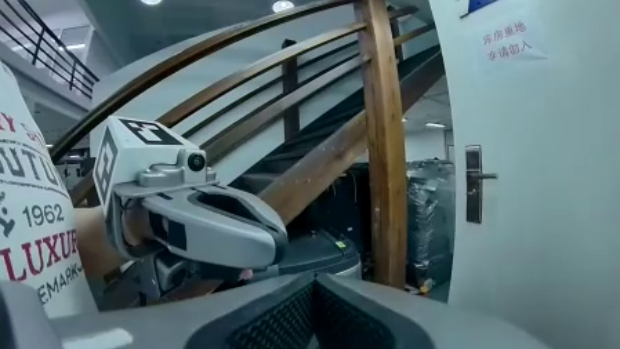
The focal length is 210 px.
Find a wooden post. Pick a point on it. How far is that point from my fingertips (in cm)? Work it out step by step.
Where the fingertips would meet: at (310, 272), depth ≈ 10.7 cm
Wooden post: at (374, 40), depth ≈ 110.3 cm
Ahead = object depth - fingertip depth = 110.3 - 10.7 = 99.6 cm
Right of the fingertips ≈ 31.2 cm
Down from the fingertips ≈ -84.9 cm
Straight-line distance = sqrt(ahead^2 + right^2 + down^2) = sqrt(99.6^2 + 31.2^2 + (-84.9)^2) = 134.5 cm
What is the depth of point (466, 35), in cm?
74.7
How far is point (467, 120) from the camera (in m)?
0.83
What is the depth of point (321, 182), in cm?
109.1
